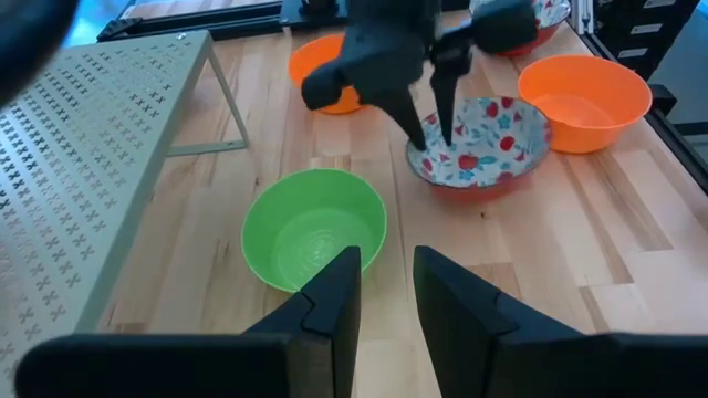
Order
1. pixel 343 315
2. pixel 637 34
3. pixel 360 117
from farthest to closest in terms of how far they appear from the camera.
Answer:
pixel 637 34 → pixel 360 117 → pixel 343 315

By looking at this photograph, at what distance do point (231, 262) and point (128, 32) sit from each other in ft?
1.859

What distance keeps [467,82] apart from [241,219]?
1.055 ft

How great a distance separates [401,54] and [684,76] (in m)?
2.269

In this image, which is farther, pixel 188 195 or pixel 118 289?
pixel 188 195

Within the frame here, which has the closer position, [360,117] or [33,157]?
[33,157]

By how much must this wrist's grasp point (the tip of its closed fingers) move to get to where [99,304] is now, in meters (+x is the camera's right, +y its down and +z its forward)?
(-0.136, 0.031, 0.064)

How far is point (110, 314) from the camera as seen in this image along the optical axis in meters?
0.310

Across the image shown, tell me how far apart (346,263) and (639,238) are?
320 mm

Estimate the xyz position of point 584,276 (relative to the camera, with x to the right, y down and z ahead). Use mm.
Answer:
(183, 60, 285)

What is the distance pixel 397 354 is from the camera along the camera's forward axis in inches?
10.46

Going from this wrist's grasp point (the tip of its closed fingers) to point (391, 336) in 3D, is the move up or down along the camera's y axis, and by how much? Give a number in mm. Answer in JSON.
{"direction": "down", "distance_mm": 84}

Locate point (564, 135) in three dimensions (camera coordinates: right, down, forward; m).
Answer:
(0.200, -0.065, 0.342)

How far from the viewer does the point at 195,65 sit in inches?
11.49

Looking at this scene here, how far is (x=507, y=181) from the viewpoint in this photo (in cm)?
33.0

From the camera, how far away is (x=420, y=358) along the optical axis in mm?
262

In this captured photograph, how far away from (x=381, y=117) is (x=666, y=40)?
0.570 m

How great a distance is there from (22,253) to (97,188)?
4.9cm

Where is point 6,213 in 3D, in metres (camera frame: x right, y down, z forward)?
(-0.206, 0.007, 0.209)

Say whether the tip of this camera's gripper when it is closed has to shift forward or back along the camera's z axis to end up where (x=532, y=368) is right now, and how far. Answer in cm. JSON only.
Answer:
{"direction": "back", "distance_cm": 6.2}

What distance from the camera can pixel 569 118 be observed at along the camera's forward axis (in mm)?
392

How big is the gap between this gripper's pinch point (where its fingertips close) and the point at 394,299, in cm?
19.3

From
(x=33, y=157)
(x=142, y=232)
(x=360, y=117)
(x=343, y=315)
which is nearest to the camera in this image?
(x=343, y=315)

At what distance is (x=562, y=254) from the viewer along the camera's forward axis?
0.980 feet

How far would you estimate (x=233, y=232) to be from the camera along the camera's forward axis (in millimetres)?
350

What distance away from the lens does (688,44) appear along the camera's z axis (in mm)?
1901
